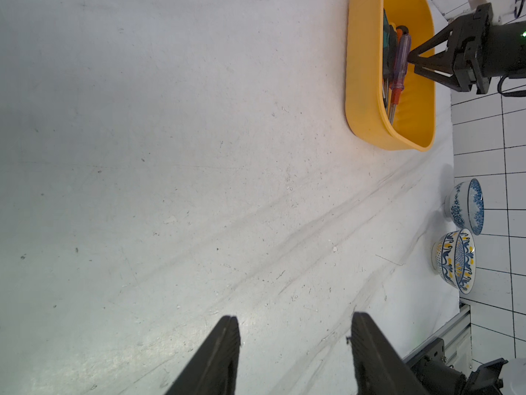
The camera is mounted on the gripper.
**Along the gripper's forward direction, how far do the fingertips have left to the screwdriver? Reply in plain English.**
The forward offset of the screwdriver from the gripper's fingertips along the gripper's axis is 34.7cm.

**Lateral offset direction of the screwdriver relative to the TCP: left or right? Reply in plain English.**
The lateral correction needed for the screwdriver is to the right.

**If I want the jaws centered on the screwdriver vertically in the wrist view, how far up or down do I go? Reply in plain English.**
According to the wrist camera, the screwdriver sits relative to the claw's center line at 6.3cm up.

